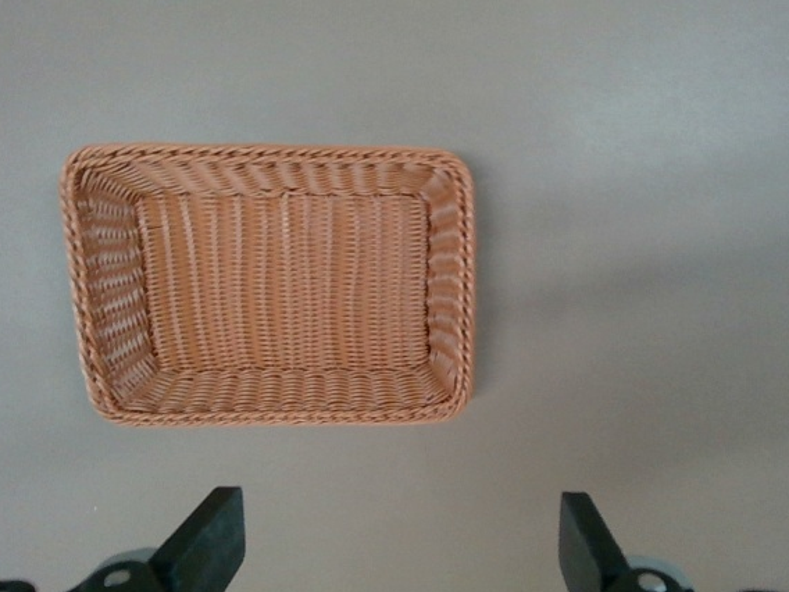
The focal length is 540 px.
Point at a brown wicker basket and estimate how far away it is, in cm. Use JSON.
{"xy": [260, 284], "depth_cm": 52.3}
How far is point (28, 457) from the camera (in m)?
0.545
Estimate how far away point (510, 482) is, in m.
0.589
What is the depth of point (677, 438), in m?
0.594
